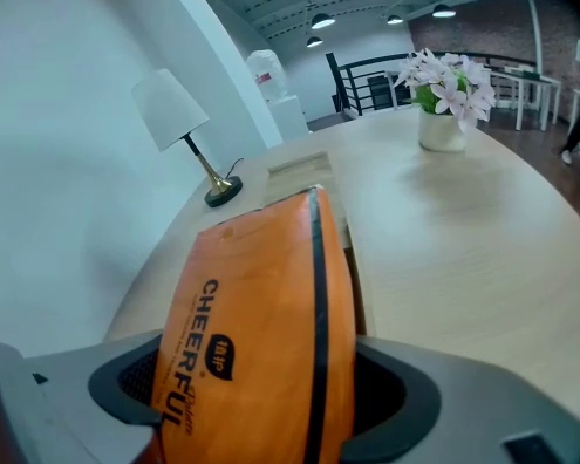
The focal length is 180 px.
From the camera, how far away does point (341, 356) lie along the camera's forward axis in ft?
0.19

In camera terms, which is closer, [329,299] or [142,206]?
[329,299]

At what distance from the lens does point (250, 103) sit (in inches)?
35.89

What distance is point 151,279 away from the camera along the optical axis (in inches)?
14.07

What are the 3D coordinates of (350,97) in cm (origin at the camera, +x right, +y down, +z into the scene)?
(121.7, -252.5, 294.5)

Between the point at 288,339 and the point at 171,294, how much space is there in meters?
0.34

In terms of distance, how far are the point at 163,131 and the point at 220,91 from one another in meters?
0.67

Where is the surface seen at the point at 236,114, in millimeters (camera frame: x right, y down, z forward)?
(-276, -663, 866)

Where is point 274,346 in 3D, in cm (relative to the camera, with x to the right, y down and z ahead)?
(-0.5, 4.6, 6.3)

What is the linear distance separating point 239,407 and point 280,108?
1721 mm

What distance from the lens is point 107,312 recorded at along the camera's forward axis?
293 millimetres

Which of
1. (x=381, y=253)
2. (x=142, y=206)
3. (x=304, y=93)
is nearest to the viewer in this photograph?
(x=381, y=253)

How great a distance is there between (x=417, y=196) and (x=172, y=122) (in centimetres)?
52.2

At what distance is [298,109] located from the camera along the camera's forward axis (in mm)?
1407

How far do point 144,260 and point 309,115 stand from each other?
5170mm

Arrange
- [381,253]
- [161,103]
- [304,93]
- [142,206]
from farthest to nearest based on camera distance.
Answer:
[304,93]
[142,206]
[161,103]
[381,253]

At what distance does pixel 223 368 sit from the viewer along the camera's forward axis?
6.0cm

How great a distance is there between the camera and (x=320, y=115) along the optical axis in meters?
4.39

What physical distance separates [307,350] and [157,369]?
81 mm

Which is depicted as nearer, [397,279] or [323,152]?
[397,279]

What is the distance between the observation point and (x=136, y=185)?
1.487 ft

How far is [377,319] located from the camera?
0.546ft

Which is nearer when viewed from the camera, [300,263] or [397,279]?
[300,263]
